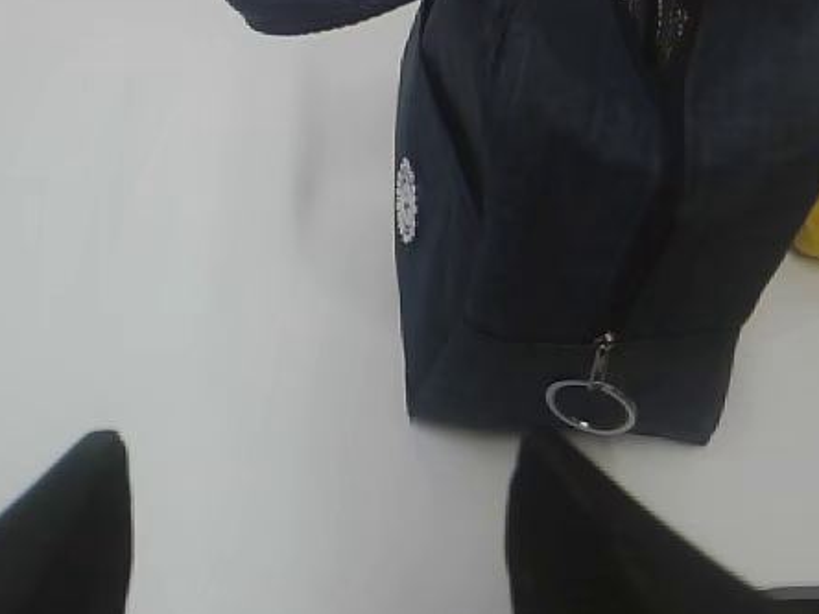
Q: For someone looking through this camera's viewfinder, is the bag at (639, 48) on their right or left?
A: Right.
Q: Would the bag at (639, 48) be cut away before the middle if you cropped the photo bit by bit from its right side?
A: Yes.
